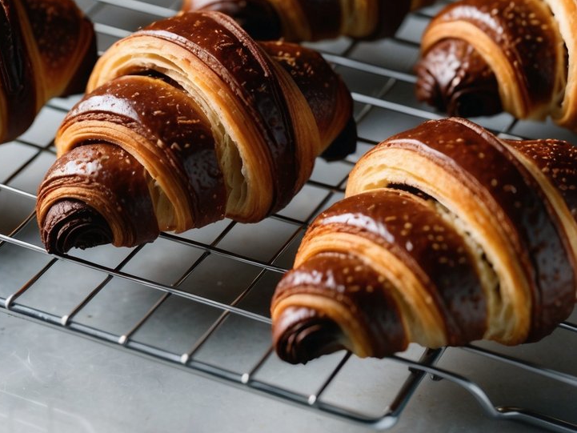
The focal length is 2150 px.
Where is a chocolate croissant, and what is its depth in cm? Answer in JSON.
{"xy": [189, 133], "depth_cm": 76.9}
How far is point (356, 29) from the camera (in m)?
0.91
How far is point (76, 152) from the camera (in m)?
0.77
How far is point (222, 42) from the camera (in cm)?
78.6
